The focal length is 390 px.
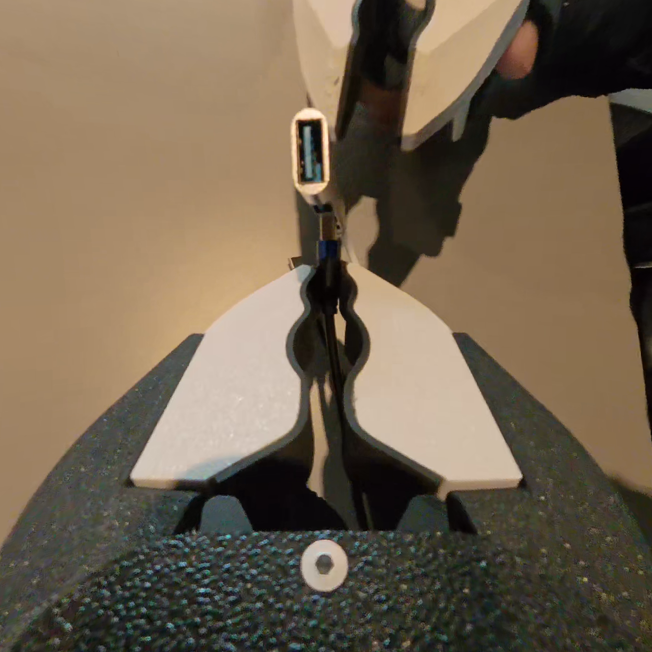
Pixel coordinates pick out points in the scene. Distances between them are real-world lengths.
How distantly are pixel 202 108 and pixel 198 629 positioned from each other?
0.250 m

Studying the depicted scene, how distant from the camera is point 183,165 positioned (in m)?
0.214

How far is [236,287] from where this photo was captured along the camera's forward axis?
0.200 m

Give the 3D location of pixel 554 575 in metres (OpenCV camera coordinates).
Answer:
(0.030, 0.033, 0.053)

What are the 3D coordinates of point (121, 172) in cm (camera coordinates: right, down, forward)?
(-11.3, -8.6, 20.8)

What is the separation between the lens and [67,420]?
17.7 centimetres

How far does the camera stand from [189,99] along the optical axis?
224 mm

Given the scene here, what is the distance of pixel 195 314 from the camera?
19.5 centimetres

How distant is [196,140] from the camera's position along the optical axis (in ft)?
0.716

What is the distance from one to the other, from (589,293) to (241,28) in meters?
0.274

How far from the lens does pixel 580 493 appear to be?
62 millimetres

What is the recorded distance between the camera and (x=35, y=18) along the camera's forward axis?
0.225 m

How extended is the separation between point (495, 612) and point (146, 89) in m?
0.278

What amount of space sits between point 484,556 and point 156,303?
182 millimetres

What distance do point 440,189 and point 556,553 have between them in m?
0.213

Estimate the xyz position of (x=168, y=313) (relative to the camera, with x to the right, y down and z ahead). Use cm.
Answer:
(-7.9, -0.8, 19.3)

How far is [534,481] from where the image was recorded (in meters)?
0.064
